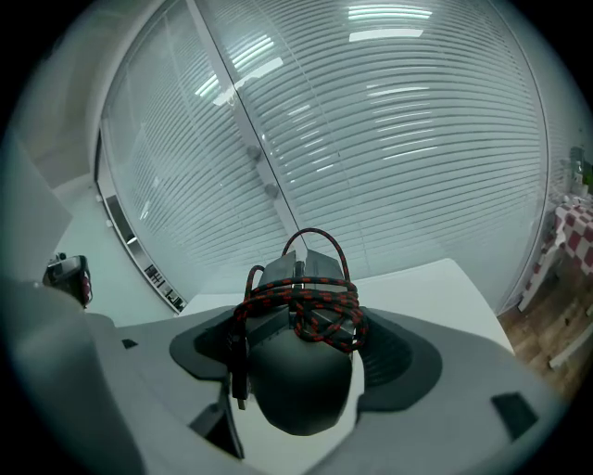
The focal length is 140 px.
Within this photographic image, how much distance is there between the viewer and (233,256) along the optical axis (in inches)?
21.56

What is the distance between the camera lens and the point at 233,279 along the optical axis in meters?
0.615

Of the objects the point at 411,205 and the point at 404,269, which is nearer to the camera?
the point at 411,205

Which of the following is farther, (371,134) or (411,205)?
(411,205)

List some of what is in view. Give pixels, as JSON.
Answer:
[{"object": "dark mouse", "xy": [298, 385]}]

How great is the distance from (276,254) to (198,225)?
35.5 centimetres

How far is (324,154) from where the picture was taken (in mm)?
329

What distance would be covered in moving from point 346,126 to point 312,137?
90 mm

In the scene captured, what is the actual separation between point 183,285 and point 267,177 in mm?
989

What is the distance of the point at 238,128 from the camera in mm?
311

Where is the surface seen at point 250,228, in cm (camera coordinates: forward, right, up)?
(47.1, -16.3, 2.7)

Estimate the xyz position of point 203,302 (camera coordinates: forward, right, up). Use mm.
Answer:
(637, -513, -363)

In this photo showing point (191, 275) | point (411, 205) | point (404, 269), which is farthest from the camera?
point (191, 275)

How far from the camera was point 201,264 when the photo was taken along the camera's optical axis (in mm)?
627

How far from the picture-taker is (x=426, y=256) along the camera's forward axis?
1.299 ft

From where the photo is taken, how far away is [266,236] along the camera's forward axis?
0.474 metres

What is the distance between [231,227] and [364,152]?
1.600 feet

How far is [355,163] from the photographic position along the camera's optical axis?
325mm
